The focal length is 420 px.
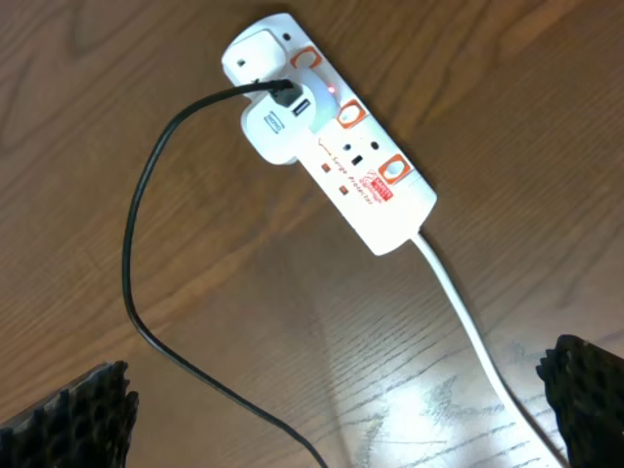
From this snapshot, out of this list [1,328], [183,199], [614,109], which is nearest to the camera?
[614,109]

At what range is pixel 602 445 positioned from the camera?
74mm

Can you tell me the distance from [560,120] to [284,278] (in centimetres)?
25.3

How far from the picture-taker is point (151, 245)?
39.8 centimetres

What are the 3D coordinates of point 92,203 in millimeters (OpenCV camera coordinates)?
(-210, -29, 408)

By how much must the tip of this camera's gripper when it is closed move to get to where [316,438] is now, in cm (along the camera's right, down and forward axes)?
(0.3, 15.2, 28.8)

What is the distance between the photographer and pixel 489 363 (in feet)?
1.106

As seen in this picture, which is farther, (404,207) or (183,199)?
(183,199)

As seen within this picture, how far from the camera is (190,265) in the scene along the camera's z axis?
15.40 inches

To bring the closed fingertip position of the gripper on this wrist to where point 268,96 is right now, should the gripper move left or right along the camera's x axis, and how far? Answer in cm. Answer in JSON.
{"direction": "left", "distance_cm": 3.2}

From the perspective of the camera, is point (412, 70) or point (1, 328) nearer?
point (412, 70)

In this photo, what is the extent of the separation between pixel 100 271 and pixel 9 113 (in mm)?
180

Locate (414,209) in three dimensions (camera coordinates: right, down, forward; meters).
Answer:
(0.077, -0.018, 0.317)

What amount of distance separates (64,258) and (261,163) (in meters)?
0.228

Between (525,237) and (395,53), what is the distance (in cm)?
17.7

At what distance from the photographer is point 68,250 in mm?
421

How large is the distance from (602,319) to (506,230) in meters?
0.099

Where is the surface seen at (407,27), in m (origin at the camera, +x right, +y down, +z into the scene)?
(0.076, -0.163, 0.329)

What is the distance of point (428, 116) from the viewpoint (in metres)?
0.332

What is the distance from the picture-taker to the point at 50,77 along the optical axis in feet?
1.323

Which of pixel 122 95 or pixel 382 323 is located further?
pixel 122 95

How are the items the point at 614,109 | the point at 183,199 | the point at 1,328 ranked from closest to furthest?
1. the point at 614,109
2. the point at 183,199
3. the point at 1,328

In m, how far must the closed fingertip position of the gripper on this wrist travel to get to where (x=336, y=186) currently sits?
0.246

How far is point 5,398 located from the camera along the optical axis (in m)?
0.462

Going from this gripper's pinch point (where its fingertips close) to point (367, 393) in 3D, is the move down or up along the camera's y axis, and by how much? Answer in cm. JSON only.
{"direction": "down", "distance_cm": 10.4}

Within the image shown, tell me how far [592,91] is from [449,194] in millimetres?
126

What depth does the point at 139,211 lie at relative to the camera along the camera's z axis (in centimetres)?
39.7
